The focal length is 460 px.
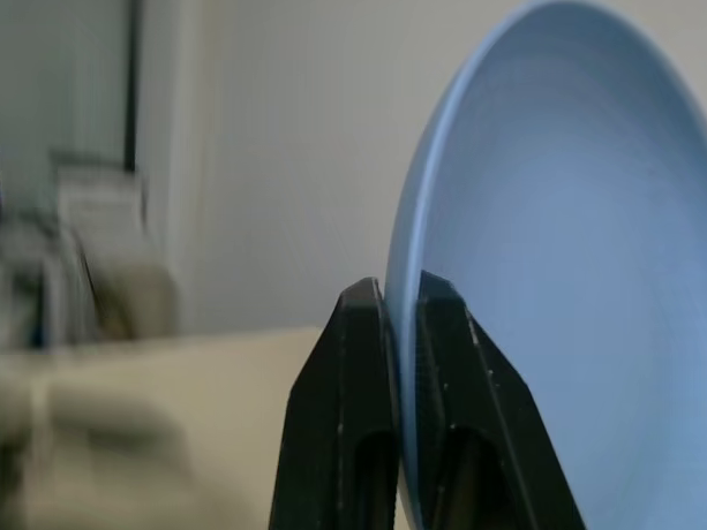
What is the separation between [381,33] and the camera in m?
0.815

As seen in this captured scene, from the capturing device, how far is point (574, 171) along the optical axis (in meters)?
0.148

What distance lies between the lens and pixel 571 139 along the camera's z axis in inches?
5.77

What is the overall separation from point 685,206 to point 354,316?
0.167m

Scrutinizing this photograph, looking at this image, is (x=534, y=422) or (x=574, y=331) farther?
(x=574, y=331)

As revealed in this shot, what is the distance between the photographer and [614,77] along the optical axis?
0.486 feet

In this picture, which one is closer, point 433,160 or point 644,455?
point 433,160

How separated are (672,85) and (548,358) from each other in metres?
0.104

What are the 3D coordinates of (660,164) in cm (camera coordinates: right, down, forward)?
(11.3, -3.7, 16.8)

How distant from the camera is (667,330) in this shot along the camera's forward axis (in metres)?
0.174

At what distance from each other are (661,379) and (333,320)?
155 mm

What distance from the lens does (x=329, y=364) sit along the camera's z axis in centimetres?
6.7

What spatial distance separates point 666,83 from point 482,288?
0.338 feet

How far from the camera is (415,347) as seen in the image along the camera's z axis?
0.073 m

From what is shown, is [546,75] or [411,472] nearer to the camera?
[411,472]

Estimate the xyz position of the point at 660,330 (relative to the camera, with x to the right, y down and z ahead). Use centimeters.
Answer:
(11.5, 2.5, 17.1)

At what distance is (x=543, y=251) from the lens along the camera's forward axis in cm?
13.6

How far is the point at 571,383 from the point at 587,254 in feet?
0.140

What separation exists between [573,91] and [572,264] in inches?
2.15

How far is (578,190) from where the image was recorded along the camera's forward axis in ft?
0.489

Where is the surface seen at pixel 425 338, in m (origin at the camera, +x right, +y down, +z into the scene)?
(0.011, 0.011, 0.070)
